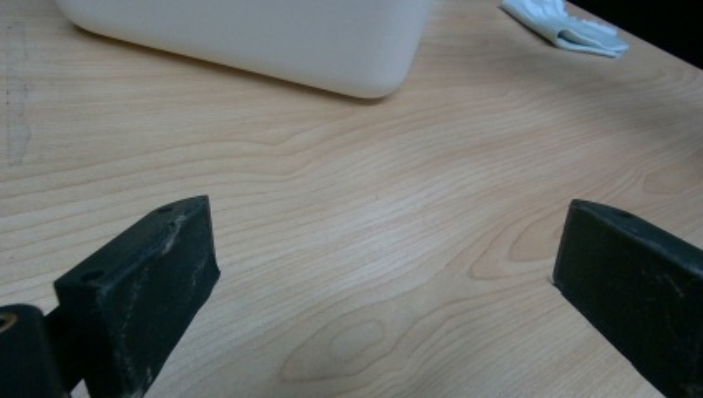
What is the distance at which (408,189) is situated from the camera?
206 millimetres

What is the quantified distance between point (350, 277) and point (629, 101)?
0.367 m

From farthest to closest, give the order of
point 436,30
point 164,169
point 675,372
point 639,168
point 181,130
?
point 436,30, point 639,168, point 181,130, point 164,169, point 675,372

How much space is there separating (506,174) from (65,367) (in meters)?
0.234

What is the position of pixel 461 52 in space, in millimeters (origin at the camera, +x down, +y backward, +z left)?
(-148, -360, -111)

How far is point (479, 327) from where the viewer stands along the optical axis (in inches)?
6.12

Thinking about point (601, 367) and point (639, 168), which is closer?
point (601, 367)

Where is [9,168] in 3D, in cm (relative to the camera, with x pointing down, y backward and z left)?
(-1.4, -16.4, 15.7)

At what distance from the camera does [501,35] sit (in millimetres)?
418

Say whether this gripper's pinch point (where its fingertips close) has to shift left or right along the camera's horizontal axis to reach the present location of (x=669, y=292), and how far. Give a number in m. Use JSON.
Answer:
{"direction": "right", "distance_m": 0.046}

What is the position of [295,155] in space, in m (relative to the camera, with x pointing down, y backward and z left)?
(-0.026, -0.207, 0.032)

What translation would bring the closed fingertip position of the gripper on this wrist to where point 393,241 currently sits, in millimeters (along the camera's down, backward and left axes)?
(13, -65, -11)

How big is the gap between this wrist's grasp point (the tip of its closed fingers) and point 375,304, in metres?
0.054

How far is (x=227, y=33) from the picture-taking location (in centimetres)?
22.6

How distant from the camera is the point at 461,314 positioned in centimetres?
15.8

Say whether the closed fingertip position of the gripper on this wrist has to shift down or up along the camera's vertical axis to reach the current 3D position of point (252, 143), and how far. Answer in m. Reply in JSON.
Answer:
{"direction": "up", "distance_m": 0.040}

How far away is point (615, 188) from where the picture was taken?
24.9cm

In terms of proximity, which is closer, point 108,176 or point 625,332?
point 625,332

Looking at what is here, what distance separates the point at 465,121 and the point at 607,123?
14.8 cm

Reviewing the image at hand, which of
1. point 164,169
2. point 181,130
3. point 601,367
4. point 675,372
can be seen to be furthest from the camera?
point 181,130

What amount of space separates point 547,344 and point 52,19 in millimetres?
371

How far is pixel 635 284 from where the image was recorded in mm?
69

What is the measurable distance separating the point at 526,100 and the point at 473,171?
134mm

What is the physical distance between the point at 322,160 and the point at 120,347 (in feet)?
0.524

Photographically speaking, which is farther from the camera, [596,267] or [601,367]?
[601,367]

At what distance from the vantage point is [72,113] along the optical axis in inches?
7.67

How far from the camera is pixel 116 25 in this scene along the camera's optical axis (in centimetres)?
23.2
